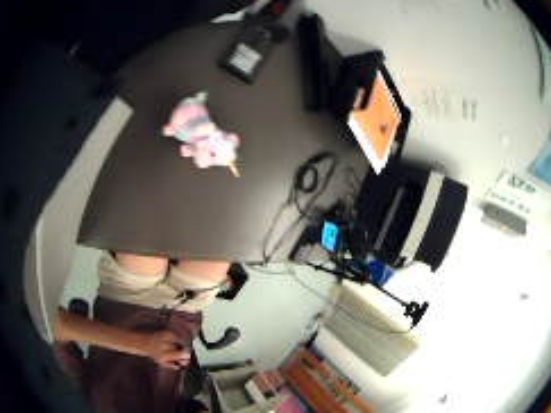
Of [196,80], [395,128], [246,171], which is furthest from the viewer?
[395,128]

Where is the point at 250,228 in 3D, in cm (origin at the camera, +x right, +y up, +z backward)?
(-6.9, -6.0, -47.2)

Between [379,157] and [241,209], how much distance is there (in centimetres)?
51.6

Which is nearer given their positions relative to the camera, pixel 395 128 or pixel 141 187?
pixel 141 187

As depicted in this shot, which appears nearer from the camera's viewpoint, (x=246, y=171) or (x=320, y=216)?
(x=246, y=171)

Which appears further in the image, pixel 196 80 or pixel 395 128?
pixel 395 128

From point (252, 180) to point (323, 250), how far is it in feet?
1.532

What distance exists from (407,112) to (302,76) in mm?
499

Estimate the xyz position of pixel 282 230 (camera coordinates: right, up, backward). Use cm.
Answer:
(2.1, -7.7, -54.5)

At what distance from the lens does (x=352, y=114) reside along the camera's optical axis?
0.391 metres

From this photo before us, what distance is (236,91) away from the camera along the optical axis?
1.049ft

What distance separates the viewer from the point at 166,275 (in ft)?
1.693

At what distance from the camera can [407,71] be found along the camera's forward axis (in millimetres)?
338

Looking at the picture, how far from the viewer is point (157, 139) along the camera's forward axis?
271 mm

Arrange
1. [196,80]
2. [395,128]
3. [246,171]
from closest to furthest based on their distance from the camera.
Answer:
[196,80], [246,171], [395,128]

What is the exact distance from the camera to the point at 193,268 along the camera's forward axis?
1.755 feet

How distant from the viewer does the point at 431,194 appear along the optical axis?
69.9 centimetres

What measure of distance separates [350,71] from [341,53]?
97 millimetres

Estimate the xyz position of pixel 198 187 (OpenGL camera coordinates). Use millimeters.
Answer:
(-167, 41, -353)

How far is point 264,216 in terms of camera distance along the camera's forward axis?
486mm

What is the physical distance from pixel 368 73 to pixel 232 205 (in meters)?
0.500

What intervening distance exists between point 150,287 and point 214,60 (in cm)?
66.1

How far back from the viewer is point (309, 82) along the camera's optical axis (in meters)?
0.400
